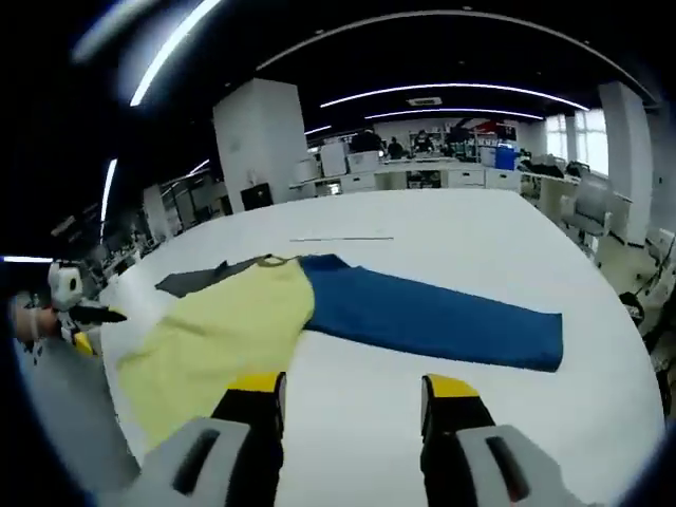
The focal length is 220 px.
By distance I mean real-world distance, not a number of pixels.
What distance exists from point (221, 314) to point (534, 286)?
0.482 m

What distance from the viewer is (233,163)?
8.646 ft

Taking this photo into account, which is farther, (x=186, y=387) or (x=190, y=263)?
(x=190, y=263)

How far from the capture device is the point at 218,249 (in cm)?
69.2

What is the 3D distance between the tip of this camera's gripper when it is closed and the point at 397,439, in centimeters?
7.6

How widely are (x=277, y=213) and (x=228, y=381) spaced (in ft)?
3.027

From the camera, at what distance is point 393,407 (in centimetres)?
15.7

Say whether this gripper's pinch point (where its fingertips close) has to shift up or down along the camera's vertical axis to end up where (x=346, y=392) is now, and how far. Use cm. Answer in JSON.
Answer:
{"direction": "down", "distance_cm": 5.3}

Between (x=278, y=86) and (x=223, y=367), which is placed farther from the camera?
(x=278, y=86)

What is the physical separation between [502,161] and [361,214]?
2097mm

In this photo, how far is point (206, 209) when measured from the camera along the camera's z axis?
5.133 meters

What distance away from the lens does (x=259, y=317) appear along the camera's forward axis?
0.293m

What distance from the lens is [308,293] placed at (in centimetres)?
33.0

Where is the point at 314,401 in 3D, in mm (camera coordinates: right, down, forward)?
(-32, 117, 174)

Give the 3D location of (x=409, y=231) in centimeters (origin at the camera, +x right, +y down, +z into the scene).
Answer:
(13.5, -9.0, 49.3)

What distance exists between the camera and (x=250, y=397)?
3.01 inches

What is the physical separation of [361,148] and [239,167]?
87.04 inches

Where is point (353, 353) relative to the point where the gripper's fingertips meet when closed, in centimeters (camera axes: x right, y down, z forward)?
(-0.8, 3.0, 9.3)

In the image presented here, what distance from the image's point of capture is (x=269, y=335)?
0.247 metres

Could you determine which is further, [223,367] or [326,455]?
[223,367]

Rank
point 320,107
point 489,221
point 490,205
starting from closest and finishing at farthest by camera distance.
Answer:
point 489,221
point 490,205
point 320,107

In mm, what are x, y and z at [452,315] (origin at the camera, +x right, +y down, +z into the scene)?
(118, 51, 235)

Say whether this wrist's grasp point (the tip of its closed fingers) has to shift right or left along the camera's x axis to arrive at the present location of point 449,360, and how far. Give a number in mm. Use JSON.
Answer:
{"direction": "right", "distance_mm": 83}

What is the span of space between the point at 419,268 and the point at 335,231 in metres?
0.298

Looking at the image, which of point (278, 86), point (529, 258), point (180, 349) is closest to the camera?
point (180, 349)

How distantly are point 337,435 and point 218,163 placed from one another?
13.046 feet

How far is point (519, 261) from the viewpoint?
301mm
